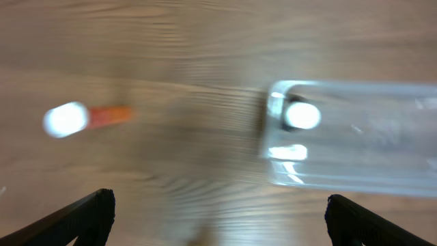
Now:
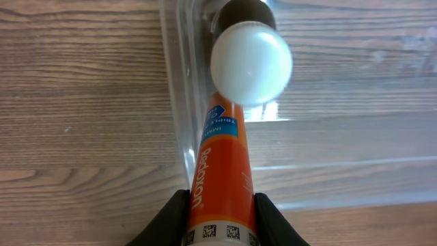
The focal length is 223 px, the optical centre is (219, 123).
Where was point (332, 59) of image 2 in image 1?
[332, 129]
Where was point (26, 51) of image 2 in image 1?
[178, 107]
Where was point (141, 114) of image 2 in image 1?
[224, 147]
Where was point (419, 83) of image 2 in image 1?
[384, 147]
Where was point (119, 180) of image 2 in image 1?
[198, 190]
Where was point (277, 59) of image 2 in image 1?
[308, 113]
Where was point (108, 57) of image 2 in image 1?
[216, 115]
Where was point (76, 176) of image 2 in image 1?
[173, 183]
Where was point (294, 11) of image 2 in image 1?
[312, 103]
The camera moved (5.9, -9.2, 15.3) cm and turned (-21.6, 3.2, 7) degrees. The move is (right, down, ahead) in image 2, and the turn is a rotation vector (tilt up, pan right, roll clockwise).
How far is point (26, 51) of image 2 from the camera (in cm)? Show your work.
Match in image 1: (178, 107)
Lens distortion: small
Without the rotation = (178, 107) rotated by (21.6, -3.2, -7) degrees = (153, 22)
Parallax in x = 153 - 26 = 127 px
Pixels from centre = 153 - 219 = -66 px
Depth = (focal length · move right - pixels from centre · move ahead) / parallax = (223 · 5.9 - (-66) · 15.3) / 127 = (1315.7 - (-1009.8)) / 127 = 2325.5 / 127 = 18.3 cm
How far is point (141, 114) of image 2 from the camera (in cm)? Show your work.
Match in image 1: (224, 147)
Lens distortion: small
Without the rotation = (224, 147) rotated by (21.6, -3.2, -7) degrees = (209, 61)
Parallax in x = 209 - 141 = 68 px
Pixels from centre = 209 - 219 = -10 px
Depth = (focal length · move right - pixels from centre · move ahead) / parallax = (223 · 5.9 - (-10) · 15.3) / 68 = (1315.7 - (-153)) / 68 = 1468.7 / 68 = 21.6 cm
